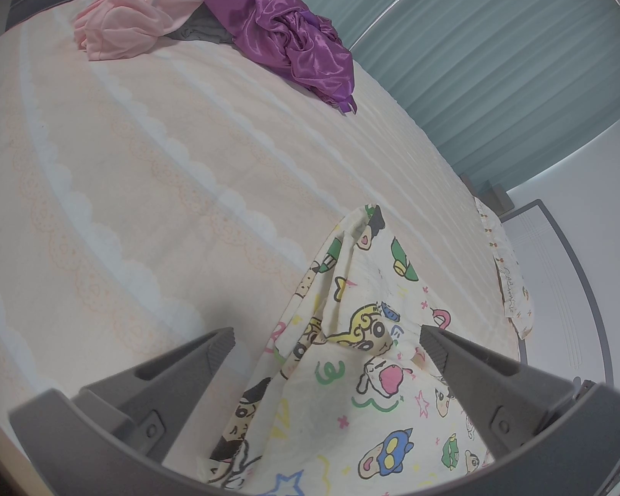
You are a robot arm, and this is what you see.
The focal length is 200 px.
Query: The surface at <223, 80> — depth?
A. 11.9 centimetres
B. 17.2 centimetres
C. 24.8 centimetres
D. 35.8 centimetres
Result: B
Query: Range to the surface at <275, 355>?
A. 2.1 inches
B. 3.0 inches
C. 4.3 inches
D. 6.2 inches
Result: C
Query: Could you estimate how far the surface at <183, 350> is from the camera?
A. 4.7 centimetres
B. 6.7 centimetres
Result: B
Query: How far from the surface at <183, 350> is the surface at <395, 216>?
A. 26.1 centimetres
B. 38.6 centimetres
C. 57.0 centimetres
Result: A
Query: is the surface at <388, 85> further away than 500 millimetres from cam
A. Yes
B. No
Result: A
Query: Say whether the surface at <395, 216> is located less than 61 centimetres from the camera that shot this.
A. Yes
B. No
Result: A
